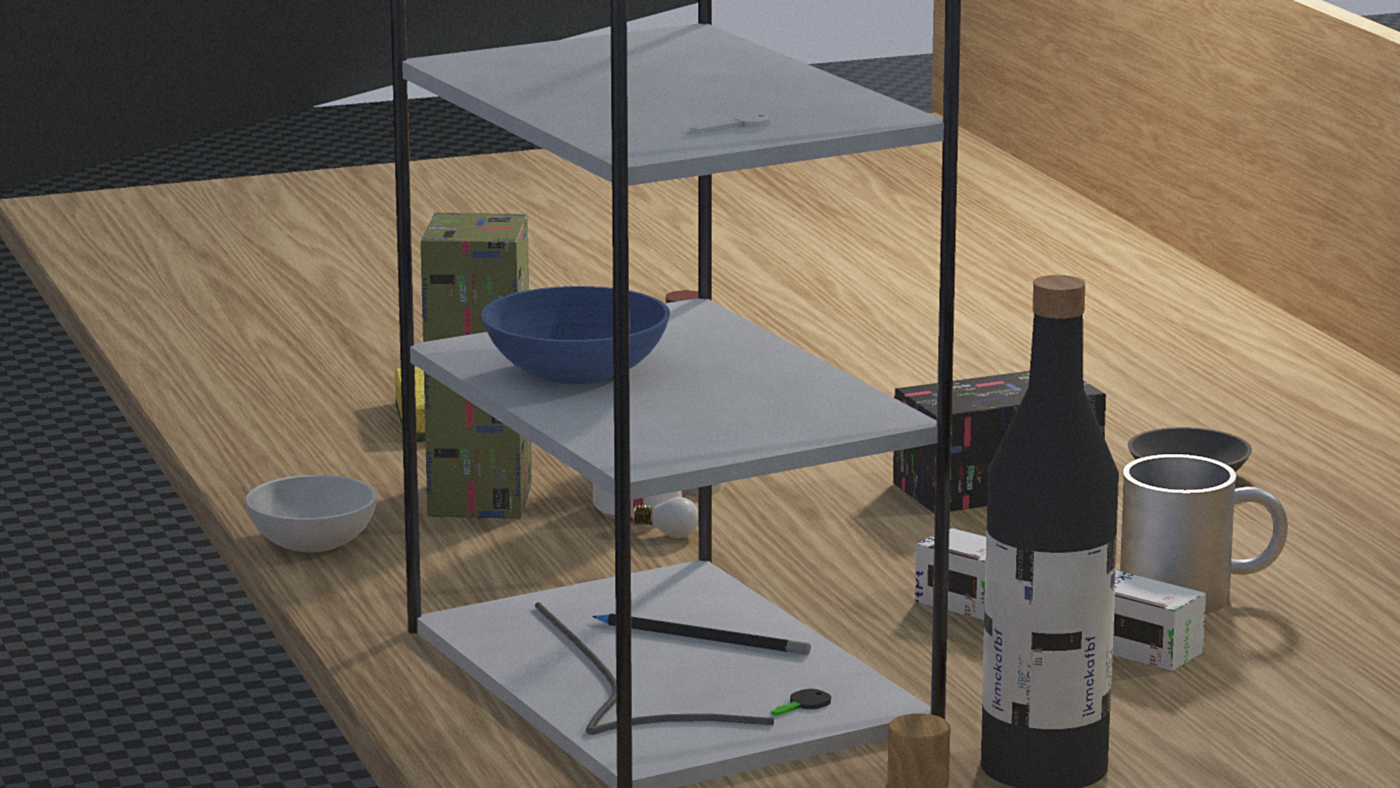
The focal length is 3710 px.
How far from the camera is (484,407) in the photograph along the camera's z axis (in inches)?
89.02

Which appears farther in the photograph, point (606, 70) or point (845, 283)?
point (845, 283)

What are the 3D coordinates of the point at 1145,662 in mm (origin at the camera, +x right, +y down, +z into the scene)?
(284, 171, 2360)

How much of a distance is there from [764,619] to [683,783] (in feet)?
0.791

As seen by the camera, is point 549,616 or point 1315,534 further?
point 1315,534

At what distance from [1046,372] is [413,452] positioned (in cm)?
46.0

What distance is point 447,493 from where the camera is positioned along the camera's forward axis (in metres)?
2.611

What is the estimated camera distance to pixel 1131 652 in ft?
7.757

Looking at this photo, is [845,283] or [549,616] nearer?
[549,616]

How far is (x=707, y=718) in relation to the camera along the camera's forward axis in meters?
2.247

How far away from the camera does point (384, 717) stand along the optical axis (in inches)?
89.82

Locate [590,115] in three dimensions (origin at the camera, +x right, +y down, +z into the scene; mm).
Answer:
(-64, -162, 2161)

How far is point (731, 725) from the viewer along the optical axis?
2243 millimetres

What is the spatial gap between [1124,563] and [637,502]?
35.6 cm

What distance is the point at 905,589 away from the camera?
8.153ft

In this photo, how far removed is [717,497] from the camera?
2.656 m

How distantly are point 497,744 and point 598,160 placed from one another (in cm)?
38.9
